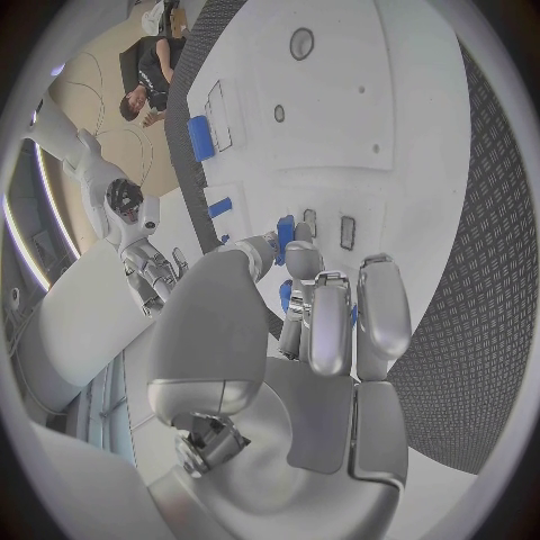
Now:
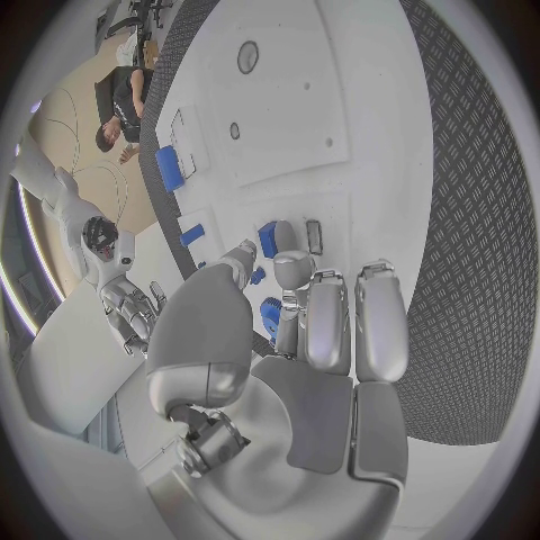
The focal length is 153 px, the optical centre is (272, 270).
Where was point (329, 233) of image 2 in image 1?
[362, 232]
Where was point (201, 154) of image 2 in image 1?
[239, 130]
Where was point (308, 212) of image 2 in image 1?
[345, 208]
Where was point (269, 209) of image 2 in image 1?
[306, 197]
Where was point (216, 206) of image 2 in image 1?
[248, 183]
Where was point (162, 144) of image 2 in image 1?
[193, 113]
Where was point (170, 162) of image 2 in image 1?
[202, 132]
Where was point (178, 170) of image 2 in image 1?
[210, 141]
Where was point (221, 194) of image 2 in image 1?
[255, 172]
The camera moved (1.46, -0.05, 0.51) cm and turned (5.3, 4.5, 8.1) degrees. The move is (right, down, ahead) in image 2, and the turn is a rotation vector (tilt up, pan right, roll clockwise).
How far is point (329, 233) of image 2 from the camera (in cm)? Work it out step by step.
Match in image 1: (362, 232)
Lens distortion: too large to triangulate
Depth ≈ 9.7 cm
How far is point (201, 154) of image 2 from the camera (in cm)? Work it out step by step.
Match in image 1: (239, 130)
Lens distortion: too large to triangulate
Depth ≈ 14.4 cm
